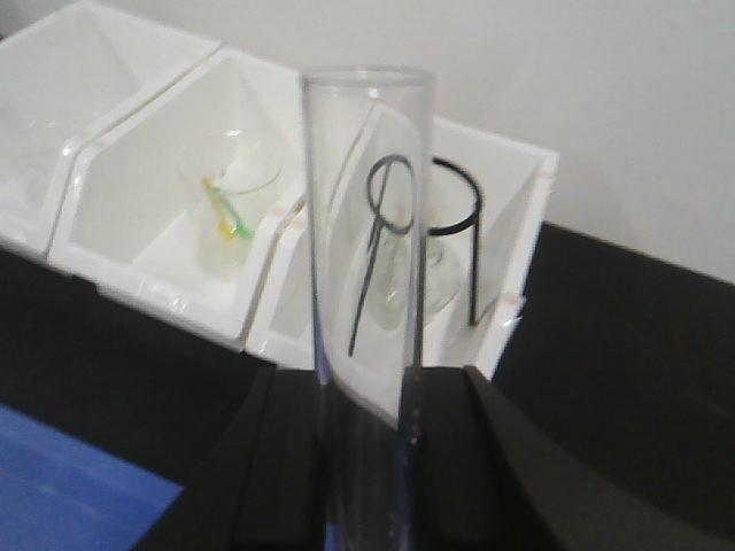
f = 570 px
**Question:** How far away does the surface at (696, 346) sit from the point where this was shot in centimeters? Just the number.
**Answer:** 49.4

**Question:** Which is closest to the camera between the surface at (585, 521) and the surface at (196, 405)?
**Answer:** surface at (585, 521)

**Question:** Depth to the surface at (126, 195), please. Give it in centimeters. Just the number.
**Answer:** 43.3

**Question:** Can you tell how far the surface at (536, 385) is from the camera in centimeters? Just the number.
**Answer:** 44.6

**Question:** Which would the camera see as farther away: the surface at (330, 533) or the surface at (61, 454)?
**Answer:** surface at (61, 454)

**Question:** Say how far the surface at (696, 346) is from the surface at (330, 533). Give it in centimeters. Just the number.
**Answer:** 49.6

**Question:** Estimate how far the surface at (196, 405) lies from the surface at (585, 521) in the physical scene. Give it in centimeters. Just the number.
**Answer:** 37.2

